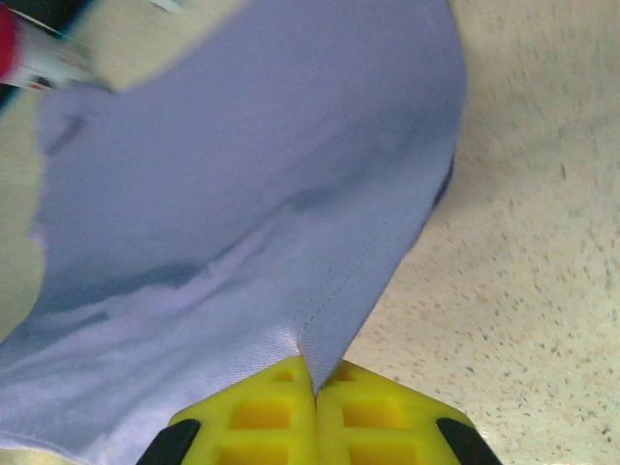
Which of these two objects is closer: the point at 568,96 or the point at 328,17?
the point at 568,96

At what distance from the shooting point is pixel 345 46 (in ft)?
0.990

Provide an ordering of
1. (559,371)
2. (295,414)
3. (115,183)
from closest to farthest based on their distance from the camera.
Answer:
(295,414) → (559,371) → (115,183)

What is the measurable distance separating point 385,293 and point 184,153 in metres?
0.252

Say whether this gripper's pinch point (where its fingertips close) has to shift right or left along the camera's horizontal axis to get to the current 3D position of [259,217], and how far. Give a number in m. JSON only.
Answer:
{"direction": "left", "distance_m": 0.046}

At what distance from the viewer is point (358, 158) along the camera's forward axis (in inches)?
11.20

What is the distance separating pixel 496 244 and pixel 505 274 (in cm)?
1.9

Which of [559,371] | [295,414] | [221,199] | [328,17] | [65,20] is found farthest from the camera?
[65,20]

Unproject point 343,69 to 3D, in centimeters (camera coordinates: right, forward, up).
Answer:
(2.5, 30.1, 13.3)

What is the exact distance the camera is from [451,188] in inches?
9.94

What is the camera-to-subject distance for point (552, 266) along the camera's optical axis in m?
0.219

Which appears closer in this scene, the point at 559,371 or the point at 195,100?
the point at 559,371

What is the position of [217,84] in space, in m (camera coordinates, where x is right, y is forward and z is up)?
(-0.094, 0.377, 0.151)

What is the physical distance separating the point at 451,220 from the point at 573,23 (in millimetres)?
134

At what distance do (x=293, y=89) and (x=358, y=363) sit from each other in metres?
0.230

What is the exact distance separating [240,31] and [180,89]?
93 millimetres

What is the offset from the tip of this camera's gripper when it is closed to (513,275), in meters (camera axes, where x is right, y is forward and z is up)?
(0.122, 0.136, 0.011)

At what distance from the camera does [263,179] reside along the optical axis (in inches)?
13.00

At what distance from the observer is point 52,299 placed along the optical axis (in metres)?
0.471

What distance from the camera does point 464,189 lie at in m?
0.248

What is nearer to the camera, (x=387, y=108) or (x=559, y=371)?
(x=559, y=371)

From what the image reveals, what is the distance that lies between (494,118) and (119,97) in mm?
432

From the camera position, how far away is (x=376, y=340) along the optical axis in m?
0.273

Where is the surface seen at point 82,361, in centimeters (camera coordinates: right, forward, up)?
(-23.8, 39.1, -13.1)

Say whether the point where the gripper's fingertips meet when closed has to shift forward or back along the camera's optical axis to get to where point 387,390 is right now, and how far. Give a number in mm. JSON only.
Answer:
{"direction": "back", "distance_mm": 21}

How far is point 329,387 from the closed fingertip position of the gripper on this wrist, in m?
0.020

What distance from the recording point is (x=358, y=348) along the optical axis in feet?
0.917
